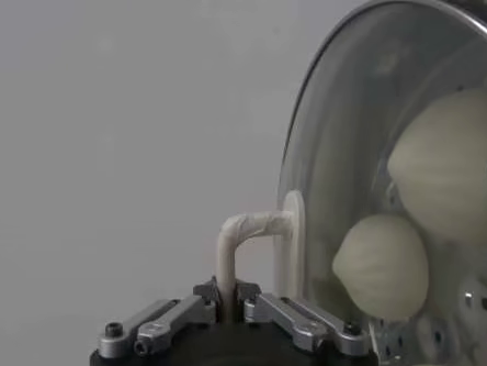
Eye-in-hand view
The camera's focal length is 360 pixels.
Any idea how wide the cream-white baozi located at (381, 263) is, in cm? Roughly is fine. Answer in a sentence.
In reality, the cream-white baozi located at (381, 263) is 6 centimeters wide.
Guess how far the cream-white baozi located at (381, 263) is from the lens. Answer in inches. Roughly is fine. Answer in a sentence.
The distance from the camera to the cream-white baozi located at (381, 263) is 10 inches.
